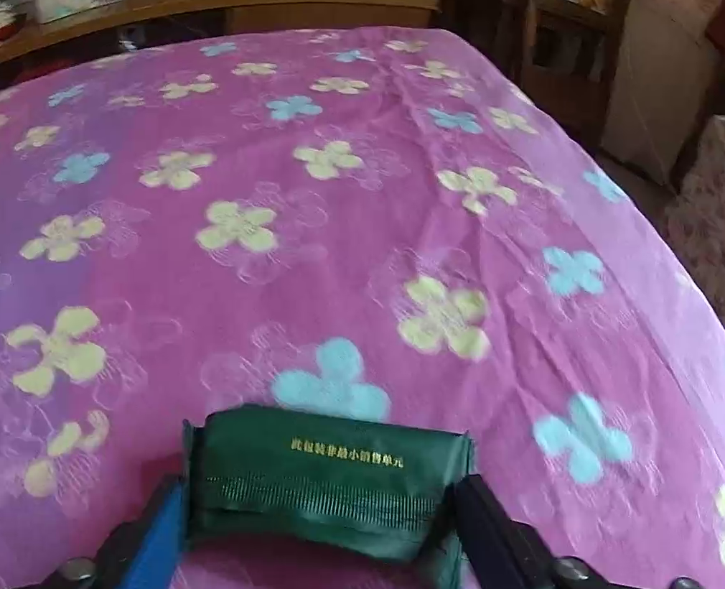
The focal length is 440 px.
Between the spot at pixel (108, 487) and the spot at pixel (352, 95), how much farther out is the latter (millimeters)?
196
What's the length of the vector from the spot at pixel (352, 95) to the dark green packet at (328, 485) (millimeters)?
282
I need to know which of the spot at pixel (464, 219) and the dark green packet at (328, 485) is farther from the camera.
spot at pixel (464, 219)
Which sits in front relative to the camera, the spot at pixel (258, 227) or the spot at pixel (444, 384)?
spot at pixel (444, 384)
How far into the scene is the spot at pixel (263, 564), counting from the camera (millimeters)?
101
